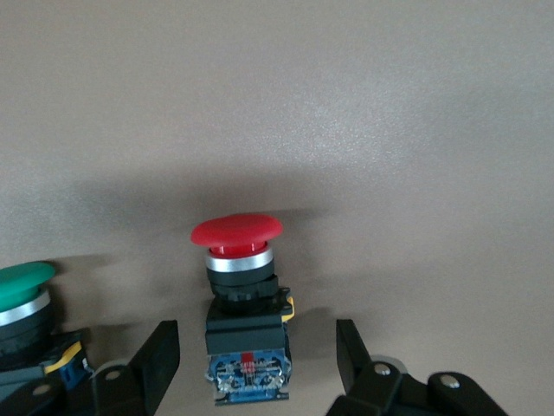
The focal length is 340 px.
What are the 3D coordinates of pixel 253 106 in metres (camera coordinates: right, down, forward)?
(-0.012, -0.049, 0.158)

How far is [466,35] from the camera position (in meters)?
0.16

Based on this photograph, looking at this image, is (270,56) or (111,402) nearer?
(111,402)

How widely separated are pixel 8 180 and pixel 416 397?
0.20 meters

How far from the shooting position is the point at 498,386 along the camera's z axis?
7.00 inches

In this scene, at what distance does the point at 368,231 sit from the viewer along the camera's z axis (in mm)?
166

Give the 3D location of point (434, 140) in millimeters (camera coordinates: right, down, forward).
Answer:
(76, -33, 162)

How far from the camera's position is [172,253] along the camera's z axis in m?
0.17

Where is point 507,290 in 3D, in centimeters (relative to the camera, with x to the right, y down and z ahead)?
(11.8, 4.2, 17.2)

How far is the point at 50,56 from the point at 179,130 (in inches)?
2.64

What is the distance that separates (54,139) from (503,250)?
228mm

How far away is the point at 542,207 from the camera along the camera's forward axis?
6.57 inches

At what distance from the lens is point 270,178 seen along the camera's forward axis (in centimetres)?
16.2

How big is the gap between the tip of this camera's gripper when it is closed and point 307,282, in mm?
34

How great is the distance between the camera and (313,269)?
0.17 m

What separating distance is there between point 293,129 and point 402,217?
69 millimetres

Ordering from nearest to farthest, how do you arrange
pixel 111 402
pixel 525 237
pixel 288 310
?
pixel 111 402
pixel 288 310
pixel 525 237

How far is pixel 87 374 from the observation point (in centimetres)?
16.7

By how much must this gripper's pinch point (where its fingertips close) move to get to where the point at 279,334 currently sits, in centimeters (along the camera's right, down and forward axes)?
(1.1, -0.6, -2.0)

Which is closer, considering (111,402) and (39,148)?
(111,402)

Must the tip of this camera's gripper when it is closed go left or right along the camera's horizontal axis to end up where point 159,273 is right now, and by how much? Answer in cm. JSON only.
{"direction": "left", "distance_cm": 4.9}

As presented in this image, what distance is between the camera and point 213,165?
0.528 ft

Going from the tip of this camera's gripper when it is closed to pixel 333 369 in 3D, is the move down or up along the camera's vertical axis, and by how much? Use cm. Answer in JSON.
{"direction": "down", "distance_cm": 2.4}

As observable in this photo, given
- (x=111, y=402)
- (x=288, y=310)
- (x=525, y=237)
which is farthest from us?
(x=525, y=237)

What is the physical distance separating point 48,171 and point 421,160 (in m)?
0.18

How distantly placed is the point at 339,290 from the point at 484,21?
146 mm
